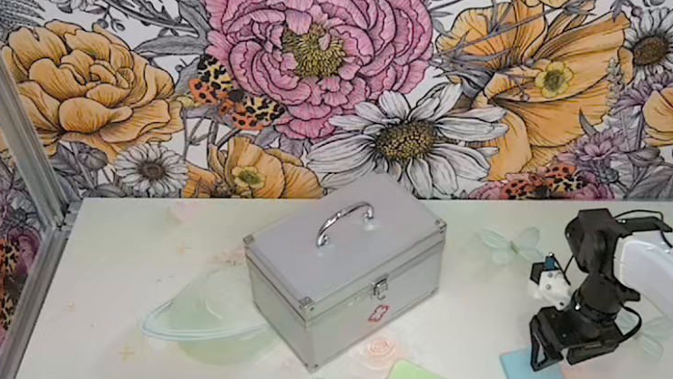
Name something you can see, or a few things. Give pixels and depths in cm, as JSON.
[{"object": "clear glass bowl", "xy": [220, 320], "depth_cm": 108.0}]
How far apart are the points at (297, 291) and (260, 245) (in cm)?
10.5
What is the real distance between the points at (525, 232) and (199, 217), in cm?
58.0
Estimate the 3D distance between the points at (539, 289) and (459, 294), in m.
0.176
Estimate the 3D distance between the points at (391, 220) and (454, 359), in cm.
23.5
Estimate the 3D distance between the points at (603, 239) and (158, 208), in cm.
79.8
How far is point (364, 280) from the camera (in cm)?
94.4
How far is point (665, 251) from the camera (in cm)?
71.2
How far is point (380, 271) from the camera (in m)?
0.952
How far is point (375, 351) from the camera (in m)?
1.049
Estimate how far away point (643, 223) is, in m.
0.796
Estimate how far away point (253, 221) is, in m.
1.224
